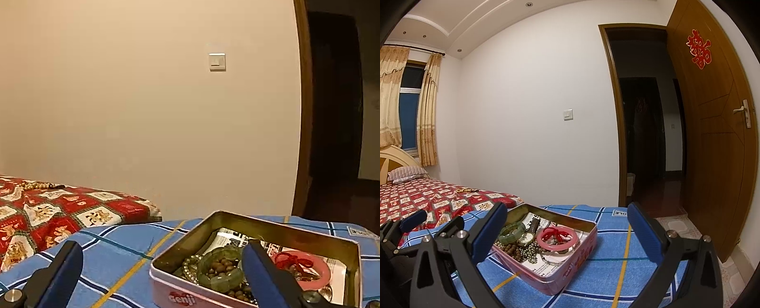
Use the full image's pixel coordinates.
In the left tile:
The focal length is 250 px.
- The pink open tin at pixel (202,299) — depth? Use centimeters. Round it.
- Approximately 18 cm.
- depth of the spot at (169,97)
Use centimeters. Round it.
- Approximately 137 cm.
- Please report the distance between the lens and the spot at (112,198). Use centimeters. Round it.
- Approximately 56 cm.
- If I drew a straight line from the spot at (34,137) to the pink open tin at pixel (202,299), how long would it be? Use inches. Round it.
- Approximately 77 in.
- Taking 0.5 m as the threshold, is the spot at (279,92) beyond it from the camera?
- Yep.
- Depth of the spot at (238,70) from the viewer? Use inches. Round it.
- Approximately 49 in.
